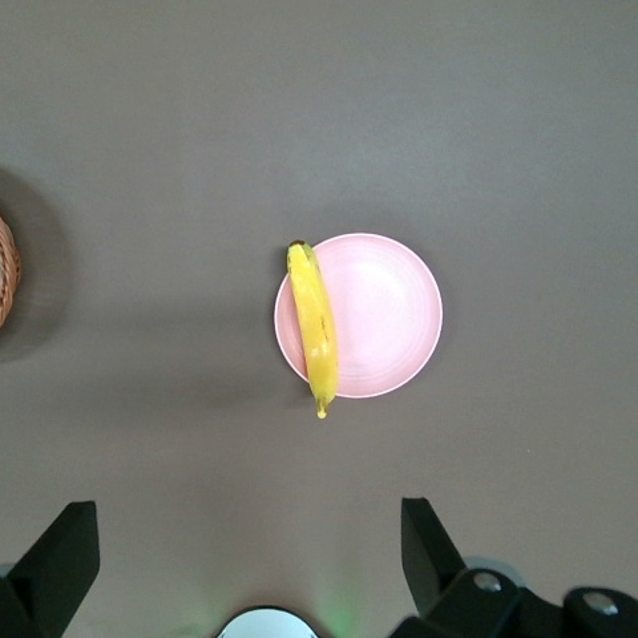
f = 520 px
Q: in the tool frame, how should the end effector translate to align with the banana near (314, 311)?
Move 4.9 cm to the right and 2.3 cm up to align with the banana near (314, 311).
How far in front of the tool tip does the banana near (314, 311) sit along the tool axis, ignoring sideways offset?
The banana near (314, 311) is 41.2 cm ahead.
